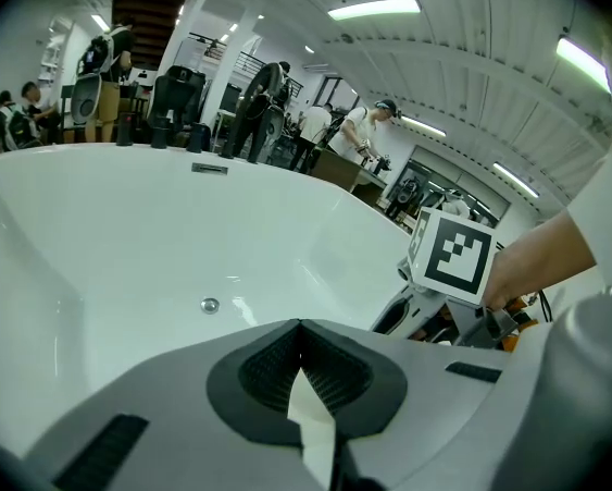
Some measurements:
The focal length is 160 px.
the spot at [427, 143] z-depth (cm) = 384.5
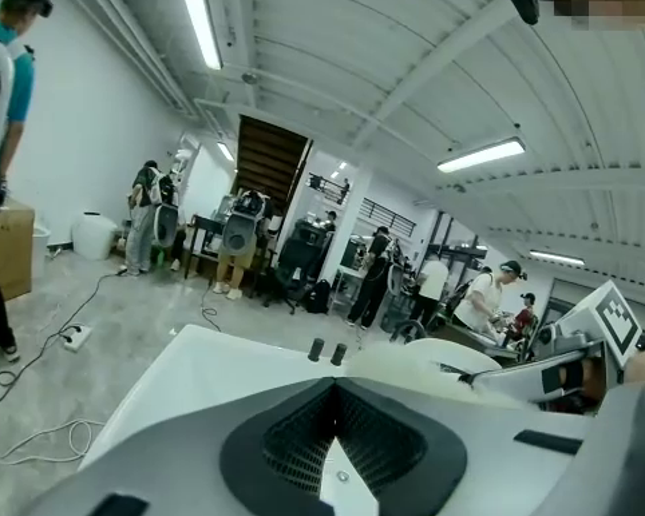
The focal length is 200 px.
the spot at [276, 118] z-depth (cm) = 266.8
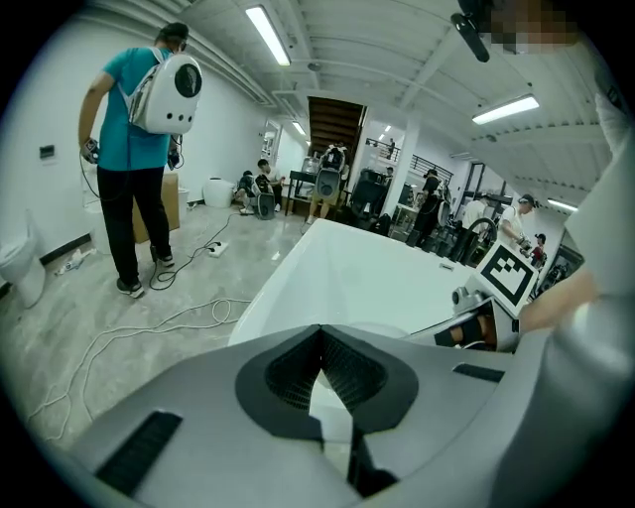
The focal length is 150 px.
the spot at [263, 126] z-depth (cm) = 293.4
